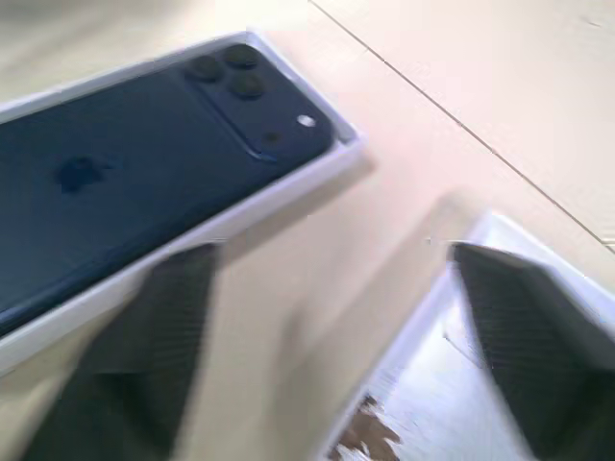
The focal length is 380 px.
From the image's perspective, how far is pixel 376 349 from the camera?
15.8 cm

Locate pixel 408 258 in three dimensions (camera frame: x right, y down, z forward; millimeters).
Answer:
(51, 14, 183)

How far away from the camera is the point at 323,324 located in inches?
6.32

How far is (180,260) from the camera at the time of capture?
0.283 feet

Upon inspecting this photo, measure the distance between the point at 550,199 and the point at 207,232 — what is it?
19.5cm

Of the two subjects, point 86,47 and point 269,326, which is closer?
point 269,326

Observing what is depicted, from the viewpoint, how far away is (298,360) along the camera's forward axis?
15.1cm

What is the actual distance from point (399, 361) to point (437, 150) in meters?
0.128

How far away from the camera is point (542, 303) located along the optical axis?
68mm

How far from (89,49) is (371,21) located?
19.1 centimetres

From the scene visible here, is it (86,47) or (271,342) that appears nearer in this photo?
(271,342)

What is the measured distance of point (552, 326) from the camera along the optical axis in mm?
64

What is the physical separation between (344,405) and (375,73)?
0.662 ft

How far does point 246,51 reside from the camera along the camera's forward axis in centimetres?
19.6

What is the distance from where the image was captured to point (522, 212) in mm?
208

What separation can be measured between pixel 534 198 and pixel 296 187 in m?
0.142

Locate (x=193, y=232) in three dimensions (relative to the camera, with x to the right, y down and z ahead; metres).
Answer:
(-0.042, 0.001, 0.147)

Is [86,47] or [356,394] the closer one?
[356,394]

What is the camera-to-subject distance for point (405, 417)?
0.143m

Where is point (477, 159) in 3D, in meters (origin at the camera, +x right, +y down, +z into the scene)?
(0.104, -0.042, 0.225)

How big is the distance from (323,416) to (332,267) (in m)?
0.062
